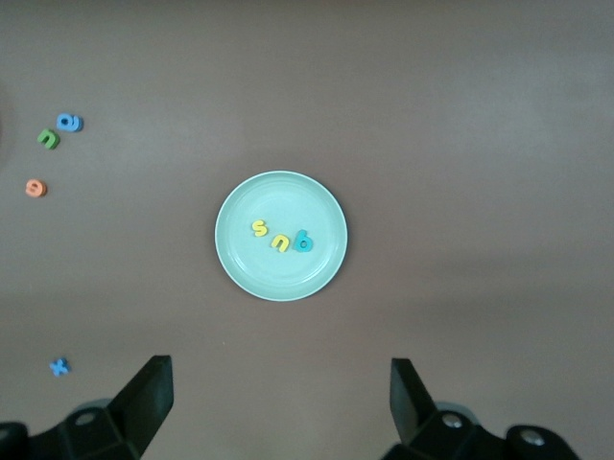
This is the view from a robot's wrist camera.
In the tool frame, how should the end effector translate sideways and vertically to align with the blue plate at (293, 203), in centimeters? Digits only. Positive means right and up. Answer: (-1.0, 5.5)
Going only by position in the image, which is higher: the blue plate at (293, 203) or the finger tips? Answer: the blue plate at (293, 203)
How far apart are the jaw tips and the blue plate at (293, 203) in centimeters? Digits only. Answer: 42.2
